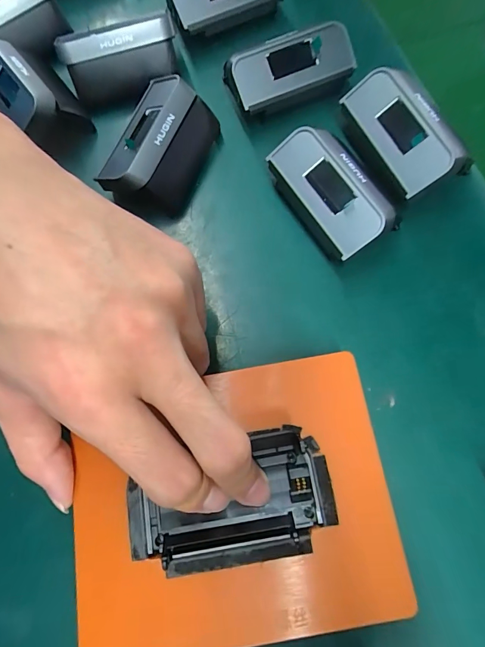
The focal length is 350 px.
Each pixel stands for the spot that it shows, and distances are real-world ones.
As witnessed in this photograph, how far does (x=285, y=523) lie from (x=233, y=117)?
0.775ft

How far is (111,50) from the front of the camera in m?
0.213

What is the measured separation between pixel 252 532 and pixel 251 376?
67 mm

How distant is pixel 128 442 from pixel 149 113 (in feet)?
0.611

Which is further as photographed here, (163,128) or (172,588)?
(163,128)

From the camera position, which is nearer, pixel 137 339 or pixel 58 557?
pixel 137 339

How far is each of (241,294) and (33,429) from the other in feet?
0.389

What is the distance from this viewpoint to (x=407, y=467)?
6.80 inches

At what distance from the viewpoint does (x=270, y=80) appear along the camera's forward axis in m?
0.204

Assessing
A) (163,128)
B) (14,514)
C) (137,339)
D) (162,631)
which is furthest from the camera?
(163,128)

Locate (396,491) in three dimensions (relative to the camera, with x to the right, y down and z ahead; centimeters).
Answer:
(7.6, 8.4, 17.2)

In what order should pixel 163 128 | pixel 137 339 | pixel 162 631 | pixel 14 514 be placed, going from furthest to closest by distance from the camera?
pixel 163 128 → pixel 14 514 → pixel 162 631 → pixel 137 339

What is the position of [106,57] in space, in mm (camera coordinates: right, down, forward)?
(-84, -164, 214)

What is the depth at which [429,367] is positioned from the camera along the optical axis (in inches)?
7.15

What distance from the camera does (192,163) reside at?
0.210 meters

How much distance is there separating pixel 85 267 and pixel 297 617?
16.0 centimetres

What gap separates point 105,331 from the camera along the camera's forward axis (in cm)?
11.4

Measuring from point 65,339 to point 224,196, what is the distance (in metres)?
0.142

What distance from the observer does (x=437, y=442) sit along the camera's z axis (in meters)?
0.173

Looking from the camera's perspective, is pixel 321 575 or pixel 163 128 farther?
pixel 163 128

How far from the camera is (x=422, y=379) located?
180 millimetres

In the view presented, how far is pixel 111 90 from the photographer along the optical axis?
22.5 cm

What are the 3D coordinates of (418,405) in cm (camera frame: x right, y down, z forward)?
(9.0, 4.2, 17.7)
